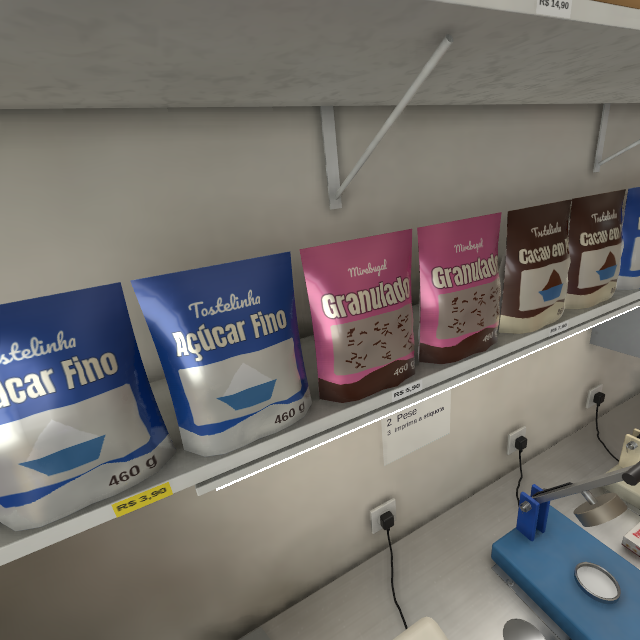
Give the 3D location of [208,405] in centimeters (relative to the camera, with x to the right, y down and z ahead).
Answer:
(-12.3, 9.4, 36.9)

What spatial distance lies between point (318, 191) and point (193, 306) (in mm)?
380

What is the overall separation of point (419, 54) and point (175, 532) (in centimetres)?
90.8

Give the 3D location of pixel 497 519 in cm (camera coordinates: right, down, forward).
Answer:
(55.5, 62.4, 104.7)

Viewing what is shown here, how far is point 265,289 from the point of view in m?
0.379

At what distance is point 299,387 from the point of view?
1.372 ft

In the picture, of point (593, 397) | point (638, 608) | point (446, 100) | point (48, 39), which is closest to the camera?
point (48, 39)

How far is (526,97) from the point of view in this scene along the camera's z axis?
2.313 ft

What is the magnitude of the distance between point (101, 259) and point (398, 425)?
763 millimetres

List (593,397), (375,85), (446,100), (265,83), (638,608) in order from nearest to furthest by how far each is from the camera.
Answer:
1. (265,83)
2. (375,85)
3. (446,100)
4. (638,608)
5. (593,397)

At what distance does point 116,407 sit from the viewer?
330 millimetres

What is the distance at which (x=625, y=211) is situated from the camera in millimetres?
685

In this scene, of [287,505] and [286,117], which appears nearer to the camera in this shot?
[286,117]

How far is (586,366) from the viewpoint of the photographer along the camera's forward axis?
1.268 metres

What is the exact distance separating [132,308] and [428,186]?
2.085 feet

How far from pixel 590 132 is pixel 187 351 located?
1182 millimetres

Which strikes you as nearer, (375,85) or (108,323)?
(108,323)

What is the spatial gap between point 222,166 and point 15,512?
0.505 metres

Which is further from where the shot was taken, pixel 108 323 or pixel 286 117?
pixel 286 117

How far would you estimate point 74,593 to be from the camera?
62.9 centimetres

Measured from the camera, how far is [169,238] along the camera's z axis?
1.769 feet

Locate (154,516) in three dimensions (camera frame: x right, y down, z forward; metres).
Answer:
(-0.326, 0.387, 0.658)

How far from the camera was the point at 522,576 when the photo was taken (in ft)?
2.777
